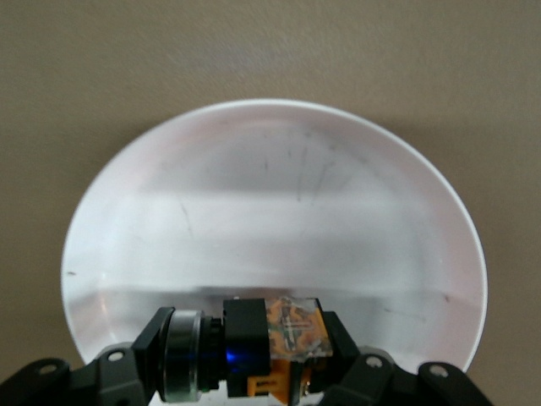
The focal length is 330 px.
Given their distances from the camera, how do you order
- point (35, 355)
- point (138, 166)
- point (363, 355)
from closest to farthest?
1. point (363, 355)
2. point (138, 166)
3. point (35, 355)

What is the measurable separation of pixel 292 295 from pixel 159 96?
109 mm

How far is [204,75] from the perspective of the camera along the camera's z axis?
134 millimetres

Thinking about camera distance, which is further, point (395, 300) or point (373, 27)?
point (395, 300)

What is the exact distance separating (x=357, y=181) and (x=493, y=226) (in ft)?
0.221

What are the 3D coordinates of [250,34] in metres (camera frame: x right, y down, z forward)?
(-0.009, -0.067, 0.128)

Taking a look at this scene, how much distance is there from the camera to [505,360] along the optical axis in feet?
0.551

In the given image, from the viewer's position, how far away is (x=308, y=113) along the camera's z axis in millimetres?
123

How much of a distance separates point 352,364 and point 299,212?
63mm

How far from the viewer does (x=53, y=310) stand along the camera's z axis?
171 millimetres

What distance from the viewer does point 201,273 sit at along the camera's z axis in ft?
0.517

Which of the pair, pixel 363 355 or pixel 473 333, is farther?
pixel 473 333

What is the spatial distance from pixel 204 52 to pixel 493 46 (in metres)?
0.113

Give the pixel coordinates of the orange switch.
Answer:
(275, 342)

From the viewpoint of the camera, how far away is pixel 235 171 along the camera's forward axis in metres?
0.141

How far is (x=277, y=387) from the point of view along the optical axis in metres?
0.119

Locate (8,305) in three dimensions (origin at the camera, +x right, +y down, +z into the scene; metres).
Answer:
(-0.140, 0.054, 0.172)

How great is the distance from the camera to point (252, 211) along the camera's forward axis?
0.483 ft

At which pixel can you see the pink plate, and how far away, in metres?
(278, 211), 0.146 metres
